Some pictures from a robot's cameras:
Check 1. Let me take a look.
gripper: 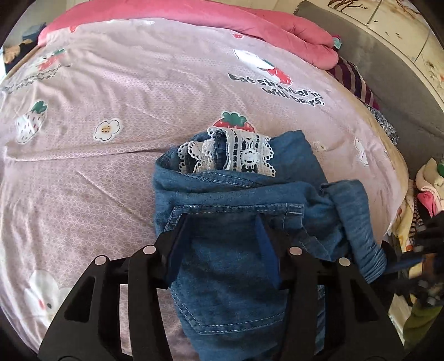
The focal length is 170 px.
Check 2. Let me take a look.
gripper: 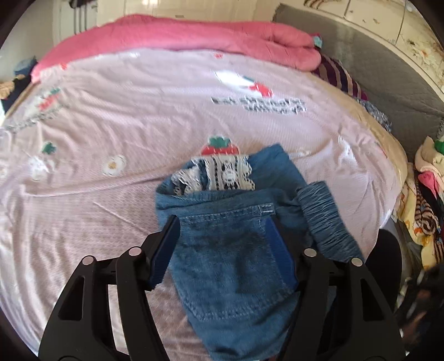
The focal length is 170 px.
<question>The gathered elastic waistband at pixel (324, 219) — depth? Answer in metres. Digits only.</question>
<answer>0.128</answer>
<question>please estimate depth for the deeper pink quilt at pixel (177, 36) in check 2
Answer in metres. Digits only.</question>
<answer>0.456</answer>
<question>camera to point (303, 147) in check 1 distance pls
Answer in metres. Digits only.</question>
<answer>0.179</answer>
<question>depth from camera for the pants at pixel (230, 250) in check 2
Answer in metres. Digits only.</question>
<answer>0.134</answer>
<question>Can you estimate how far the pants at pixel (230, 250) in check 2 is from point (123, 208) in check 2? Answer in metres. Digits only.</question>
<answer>0.122</answer>
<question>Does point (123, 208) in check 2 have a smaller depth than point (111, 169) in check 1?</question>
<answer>No</answer>
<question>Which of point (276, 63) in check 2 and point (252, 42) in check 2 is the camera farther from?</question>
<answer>point (276, 63) in check 2</answer>
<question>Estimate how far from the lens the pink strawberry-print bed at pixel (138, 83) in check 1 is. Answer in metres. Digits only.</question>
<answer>0.196</answer>
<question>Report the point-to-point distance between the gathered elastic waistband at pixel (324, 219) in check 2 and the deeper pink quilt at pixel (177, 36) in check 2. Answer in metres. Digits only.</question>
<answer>0.694</answer>
